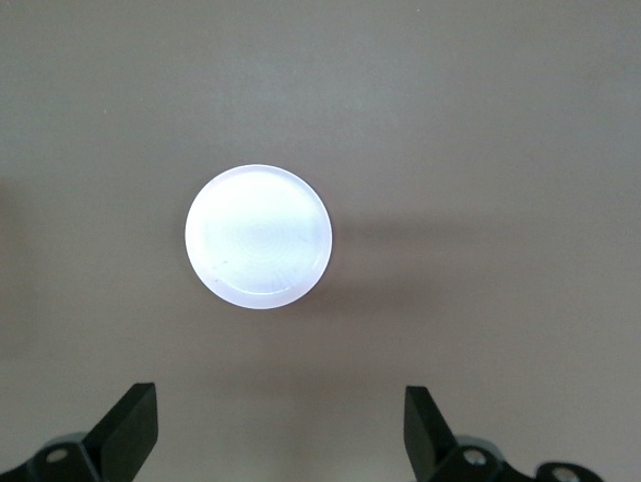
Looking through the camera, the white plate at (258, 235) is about 21.5 in away.
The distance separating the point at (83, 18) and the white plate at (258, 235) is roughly 13.1 in.
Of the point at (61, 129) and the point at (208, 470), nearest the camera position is the point at (61, 129).
